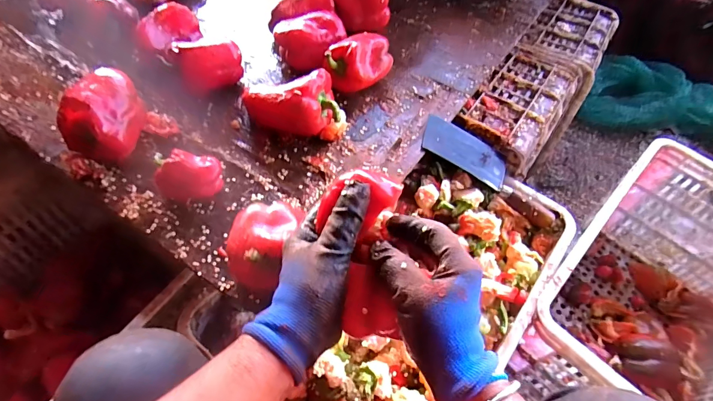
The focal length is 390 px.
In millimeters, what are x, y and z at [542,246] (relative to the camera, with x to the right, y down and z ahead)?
(299, 74, 618)

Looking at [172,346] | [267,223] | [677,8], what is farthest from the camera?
[677,8]

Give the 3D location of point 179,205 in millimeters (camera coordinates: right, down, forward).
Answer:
(-227, 7, 502)

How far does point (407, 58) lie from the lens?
719 millimetres

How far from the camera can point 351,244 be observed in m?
0.33

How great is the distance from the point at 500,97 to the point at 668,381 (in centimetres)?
60.9

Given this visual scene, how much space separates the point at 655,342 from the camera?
0.72 m

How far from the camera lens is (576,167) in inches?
42.14

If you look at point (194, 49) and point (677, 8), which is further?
point (677, 8)

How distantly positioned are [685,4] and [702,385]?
1221mm

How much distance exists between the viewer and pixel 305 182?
53.1cm

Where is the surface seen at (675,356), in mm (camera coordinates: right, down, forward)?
(588, 288, 702)

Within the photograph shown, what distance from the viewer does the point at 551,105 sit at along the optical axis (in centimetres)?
70.9

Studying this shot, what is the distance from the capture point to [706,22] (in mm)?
1241

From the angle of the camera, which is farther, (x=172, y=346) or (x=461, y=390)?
(x=172, y=346)

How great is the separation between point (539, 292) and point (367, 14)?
1.826 ft

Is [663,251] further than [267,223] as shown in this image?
Yes

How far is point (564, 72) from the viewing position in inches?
29.77

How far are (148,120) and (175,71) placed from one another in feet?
0.29

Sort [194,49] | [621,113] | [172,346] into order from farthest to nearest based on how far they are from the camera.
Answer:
[621,113], [194,49], [172,346]

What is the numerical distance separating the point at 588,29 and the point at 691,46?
736 millimetres

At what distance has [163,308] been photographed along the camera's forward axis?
1.630 ft

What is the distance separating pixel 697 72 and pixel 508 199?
3.994ft
